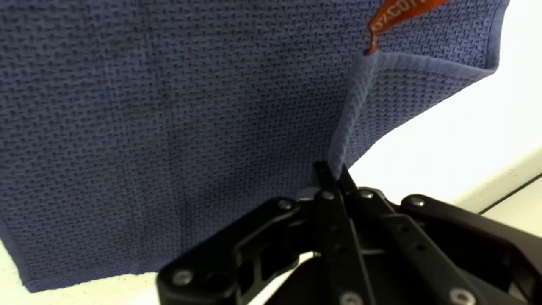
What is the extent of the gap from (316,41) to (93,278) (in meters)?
0.236

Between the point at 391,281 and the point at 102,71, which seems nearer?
the point at 391,281

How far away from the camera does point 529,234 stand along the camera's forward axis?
0.328 ft

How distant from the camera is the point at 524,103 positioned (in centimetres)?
28.1

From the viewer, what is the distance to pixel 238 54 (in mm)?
167

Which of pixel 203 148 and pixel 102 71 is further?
pixel 203 148

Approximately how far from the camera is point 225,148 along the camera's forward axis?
20.3cm

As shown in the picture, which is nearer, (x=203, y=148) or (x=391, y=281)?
(x=391, y=281)

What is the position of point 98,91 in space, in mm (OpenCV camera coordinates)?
(-86, -31, 154)

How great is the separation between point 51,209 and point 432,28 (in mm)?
254

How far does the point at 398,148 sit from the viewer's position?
0.271 meters

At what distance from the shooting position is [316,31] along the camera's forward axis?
0.572 feet

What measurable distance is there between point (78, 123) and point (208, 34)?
0.264 feet

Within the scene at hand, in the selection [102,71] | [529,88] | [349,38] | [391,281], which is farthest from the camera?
[529,88]

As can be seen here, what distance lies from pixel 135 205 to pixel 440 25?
0.224 metres

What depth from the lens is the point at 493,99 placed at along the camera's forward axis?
0.875 ft

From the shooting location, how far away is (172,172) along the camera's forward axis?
201 millimetres

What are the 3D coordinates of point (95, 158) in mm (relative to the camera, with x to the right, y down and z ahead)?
(-97, 3, 171)

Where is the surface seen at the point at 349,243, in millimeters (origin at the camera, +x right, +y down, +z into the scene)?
(22, 27, 91)

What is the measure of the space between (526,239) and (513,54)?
8.07 inches

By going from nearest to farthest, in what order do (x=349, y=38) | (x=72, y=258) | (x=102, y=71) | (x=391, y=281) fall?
(x=391, y=281), (x=102, y=71), (x=349, y=38), (x=72, y=258)

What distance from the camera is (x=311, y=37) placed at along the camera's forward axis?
0.574ft
